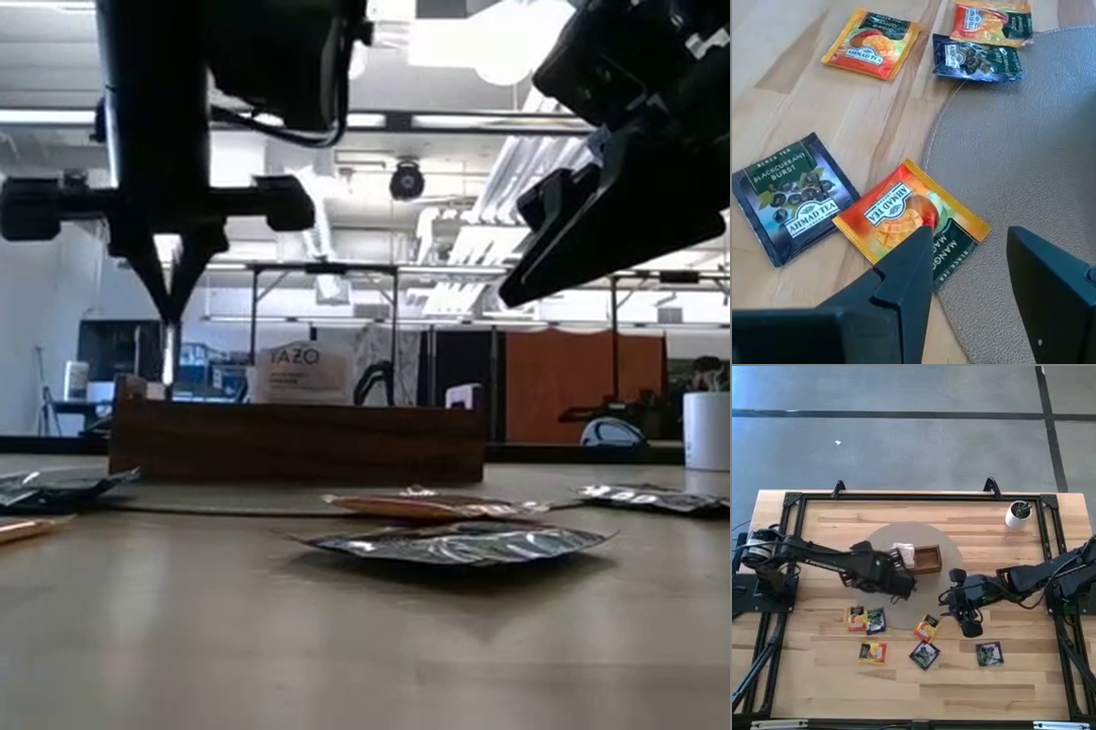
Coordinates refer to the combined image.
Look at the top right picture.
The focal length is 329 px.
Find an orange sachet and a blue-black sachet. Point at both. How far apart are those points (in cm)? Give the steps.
Orange sachet: at (909, 216), depth: about 20.6 cm
Blue-black sachet: at (789, 211), depth: about 20.6 cm
Gap in the image plane: about 7.6 cm
Depth gap = 20.6 - 20.6 = 0.0 cm
Straight-line distance = sqrt(gap in the image plane^2 + depth gap^2) = sqrt(7.6^2 + 0.0^2) = 7.6 cm
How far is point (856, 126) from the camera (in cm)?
24.8
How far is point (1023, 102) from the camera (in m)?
0.269
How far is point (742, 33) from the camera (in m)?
0.293
